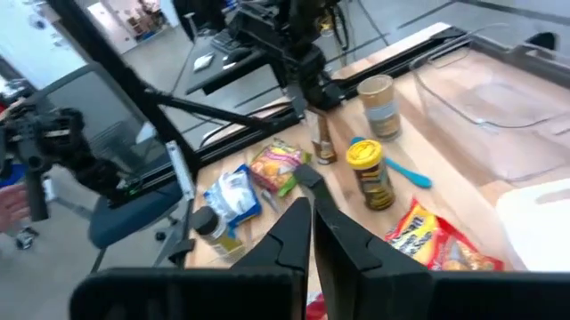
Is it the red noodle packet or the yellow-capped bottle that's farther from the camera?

The yellow-capped bottle

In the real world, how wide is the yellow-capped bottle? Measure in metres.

0.041 meters

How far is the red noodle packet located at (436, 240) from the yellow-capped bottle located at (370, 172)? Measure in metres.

0.118 meters

